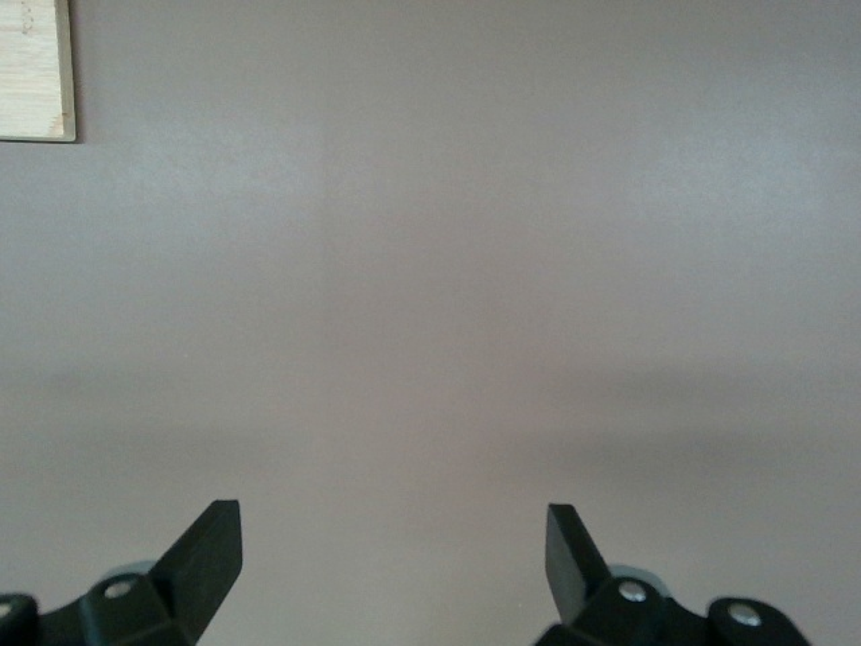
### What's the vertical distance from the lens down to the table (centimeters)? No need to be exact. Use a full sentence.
The lens's height over the table is 50 centimeters.

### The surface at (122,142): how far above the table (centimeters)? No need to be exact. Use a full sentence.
The surface at (122,142) is 0 centimeters above the table.

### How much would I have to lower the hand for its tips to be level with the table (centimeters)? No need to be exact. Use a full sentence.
The tool tip's height over the table is 35 centimeters.

